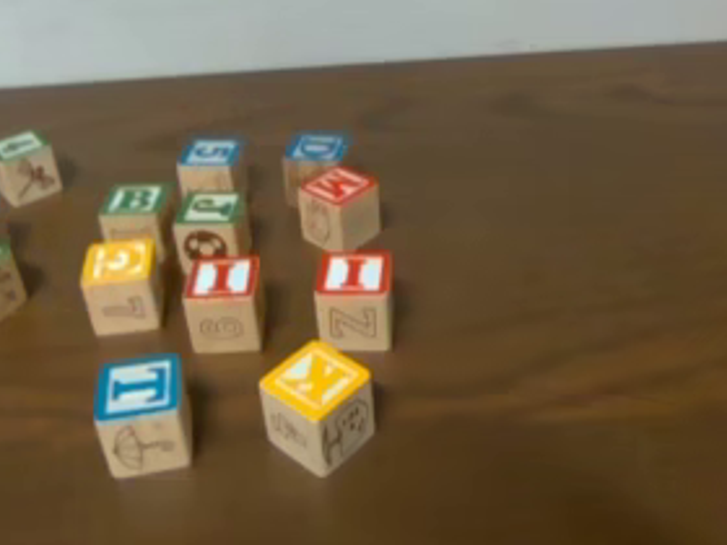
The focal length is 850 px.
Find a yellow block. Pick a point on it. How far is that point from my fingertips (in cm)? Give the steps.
Where the fingertips would meet: pixel (333, 503), depth ≈ 9.5 cm
Yellow block: pixel (318, 377), depth ≈ 30.5 cm
Ahead = object depth − fingertip depth = 30.5 − 9.5 = 21.0 cm
Right of the fingertips ≈ -0.6 cm
Down from the fingertips ≈ 3.2 cm
Total distance = √(ahead² + right² + down²) = √(21.0² + (-0.6)² + 3.2²) = 21.3 cm
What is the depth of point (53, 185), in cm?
49.2
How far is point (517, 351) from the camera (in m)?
0.353
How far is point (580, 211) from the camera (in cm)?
44.0
